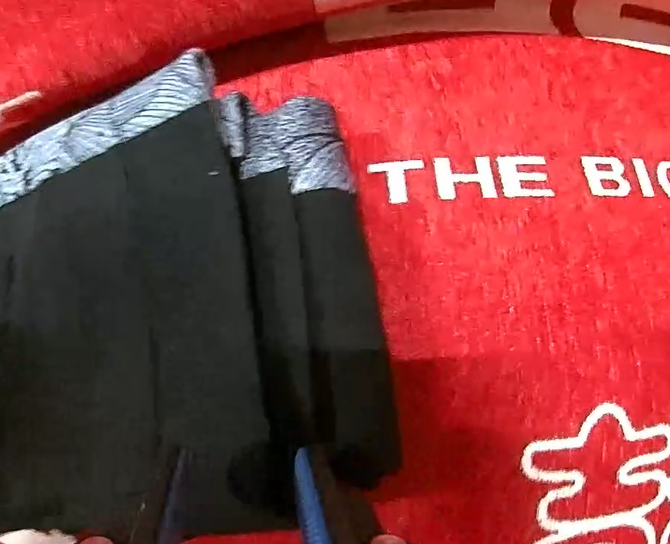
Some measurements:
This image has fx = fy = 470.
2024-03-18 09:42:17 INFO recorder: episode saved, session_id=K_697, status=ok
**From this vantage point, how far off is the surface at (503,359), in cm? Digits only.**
20.2

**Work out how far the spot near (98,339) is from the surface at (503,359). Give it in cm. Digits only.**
17.3

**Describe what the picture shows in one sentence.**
A folded dark cloth item with a grey-blue patterned edge lies on a red fabric with white lettering, with the gripper's tips at the bottom of the view.

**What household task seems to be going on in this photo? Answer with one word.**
Folding

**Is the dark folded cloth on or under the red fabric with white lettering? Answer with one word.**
On

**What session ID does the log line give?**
The session ID is K_697.

